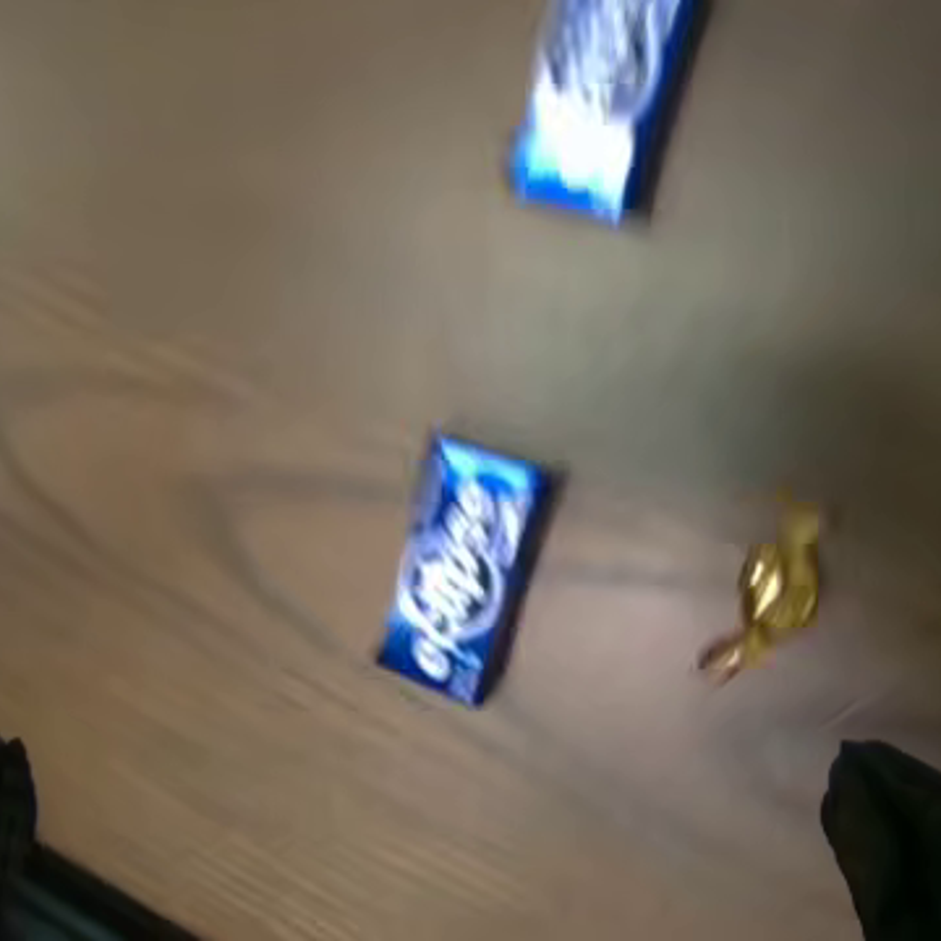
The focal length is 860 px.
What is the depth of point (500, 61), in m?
0.25
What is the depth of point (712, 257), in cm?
23.9
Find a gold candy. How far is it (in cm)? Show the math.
Pixel: (775, 589)
Endpoints: (744, 669), (817, 506)
Size in the image = sqrt((817 - 744)**2 + (669 - 506)**2) = 179 px
Real size ~ 5.1 cm
Depth = focal length * real size / size in the image = 860 * 5.1 / 179 = 24.5 cm
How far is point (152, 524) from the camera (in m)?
0.32
